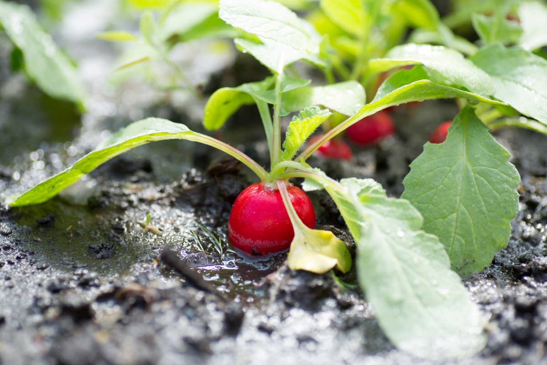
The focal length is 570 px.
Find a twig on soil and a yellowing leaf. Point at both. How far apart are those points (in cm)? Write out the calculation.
Twig on soil: at (189, 273), depth: about 16.1 cm
Yellowing leaf: at (317, 252), depth: about 16.6 cm
Difference in the image plane: about 3.7 cm
Depth difference = 16.6 - 16.1 = 0.5 cm
Distance = sqrt(difference in the image plane^2 + depth difference^2) = sqrt(3.7^2 + 0.5^2) = 3.7 cm
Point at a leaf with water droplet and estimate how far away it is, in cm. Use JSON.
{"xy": [408, 274], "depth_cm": 15.0}
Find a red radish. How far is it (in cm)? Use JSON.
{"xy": [266, 218], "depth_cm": 17.8}
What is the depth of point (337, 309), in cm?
16.0
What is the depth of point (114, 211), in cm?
20.6
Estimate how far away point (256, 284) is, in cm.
17.0
